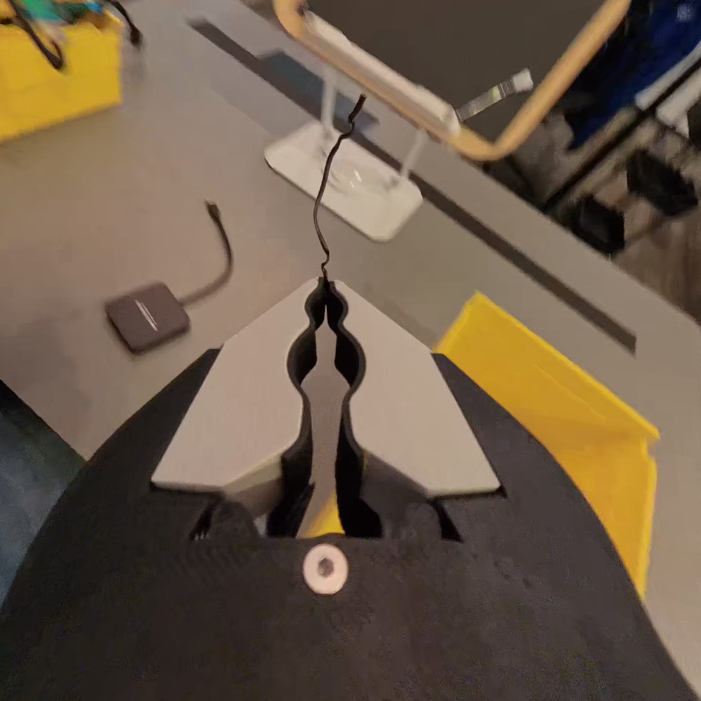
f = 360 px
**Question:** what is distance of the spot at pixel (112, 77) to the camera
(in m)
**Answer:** 0.425 m

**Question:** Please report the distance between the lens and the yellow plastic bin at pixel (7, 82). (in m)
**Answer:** 0.335 m

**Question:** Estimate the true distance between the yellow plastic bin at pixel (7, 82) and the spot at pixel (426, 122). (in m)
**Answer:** 0.454 m

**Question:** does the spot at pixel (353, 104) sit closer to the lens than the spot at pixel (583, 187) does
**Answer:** Yep

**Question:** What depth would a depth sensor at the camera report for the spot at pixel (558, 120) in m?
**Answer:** 2.826 m

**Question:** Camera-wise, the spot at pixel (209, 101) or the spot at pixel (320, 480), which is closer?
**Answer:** The spot at pixel (320, 480)

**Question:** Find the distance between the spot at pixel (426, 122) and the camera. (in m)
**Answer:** 0.398 m

